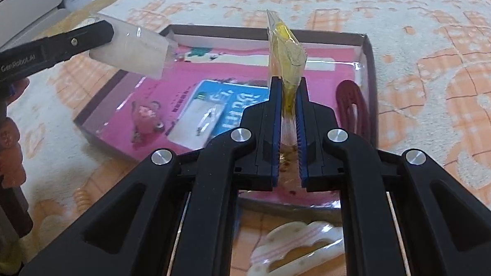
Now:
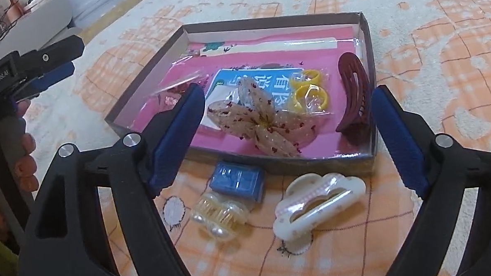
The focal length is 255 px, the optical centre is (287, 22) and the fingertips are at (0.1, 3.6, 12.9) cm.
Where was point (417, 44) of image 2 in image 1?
[423, 76]
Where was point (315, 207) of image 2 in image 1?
[297, 257]
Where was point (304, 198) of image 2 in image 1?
[285, 247]
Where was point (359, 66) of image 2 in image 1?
[360, 96]
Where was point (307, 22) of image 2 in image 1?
[305, 38]
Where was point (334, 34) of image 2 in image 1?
[333, 55]
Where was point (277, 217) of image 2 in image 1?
[252, 265]
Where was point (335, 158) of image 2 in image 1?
[325, 207]
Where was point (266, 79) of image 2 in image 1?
[253, 98]
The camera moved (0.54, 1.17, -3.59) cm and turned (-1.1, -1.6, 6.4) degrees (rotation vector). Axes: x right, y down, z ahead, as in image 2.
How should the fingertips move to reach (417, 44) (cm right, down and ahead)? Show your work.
Same point in image 1: (423, 76)
Lens distortion: too large to triangulate
Depth: about 30.9 cm
Right of the camera: about 17.4 cm
Down from the camera: about 3.0 cm
Offset = (right, down, depth) - fingertips = (17.4, 3.0, 30.9) - (0.1, 3.6, 12.9) = (17.3, -0.6, 18.0) cm
Would closing now pinch that exact spot? no
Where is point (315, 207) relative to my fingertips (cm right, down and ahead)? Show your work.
Same point in image 1: (297, 257)
Lens distortion: too large to triangulate
Depth: about 14.5 cm
Right of the camera: about 2.0 cm
Down from the camera: about 13.1 cm
Offset = (right, down, depth) - fingertips = (2.0, 13.1, 14.5) - (0.1, 3.6, 12.9) = (1.9, 9.5, 1.6) cm
Would closing now pinch that exact spot? no
